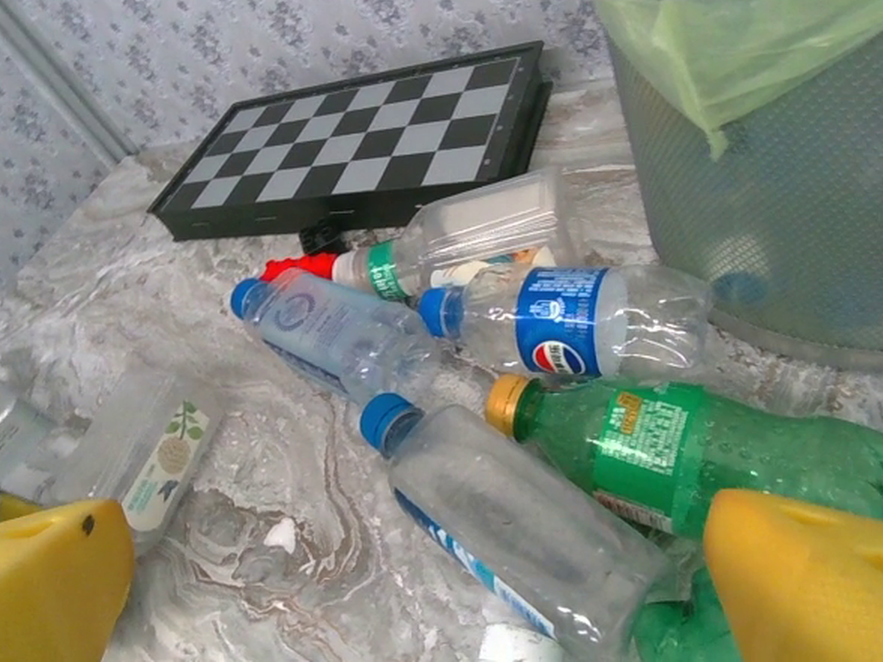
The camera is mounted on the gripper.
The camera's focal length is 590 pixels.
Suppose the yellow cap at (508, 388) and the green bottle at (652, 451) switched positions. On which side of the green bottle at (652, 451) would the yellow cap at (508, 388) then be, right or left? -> Right.
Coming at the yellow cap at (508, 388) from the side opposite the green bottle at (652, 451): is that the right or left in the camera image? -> Left.
